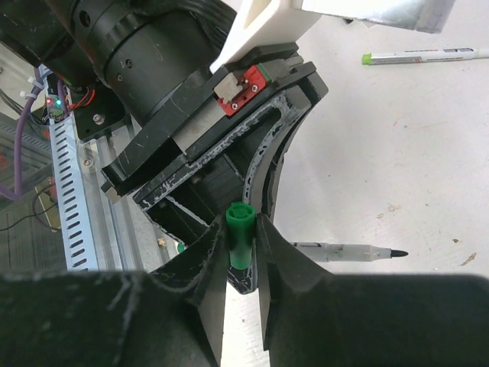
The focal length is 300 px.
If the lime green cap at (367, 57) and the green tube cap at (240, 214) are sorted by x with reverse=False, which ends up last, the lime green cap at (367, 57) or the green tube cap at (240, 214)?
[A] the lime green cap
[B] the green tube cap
[A] the lime green cap
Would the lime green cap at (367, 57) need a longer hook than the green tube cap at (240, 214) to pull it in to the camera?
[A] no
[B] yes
[B] yes
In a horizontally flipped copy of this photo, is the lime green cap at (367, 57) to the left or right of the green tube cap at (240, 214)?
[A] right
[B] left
[B] left
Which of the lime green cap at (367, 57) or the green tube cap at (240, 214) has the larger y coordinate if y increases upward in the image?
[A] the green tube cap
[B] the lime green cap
[B] the lime green cap
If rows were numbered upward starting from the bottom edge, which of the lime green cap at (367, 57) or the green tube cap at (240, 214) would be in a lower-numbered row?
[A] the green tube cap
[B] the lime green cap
[A] the green tube cap
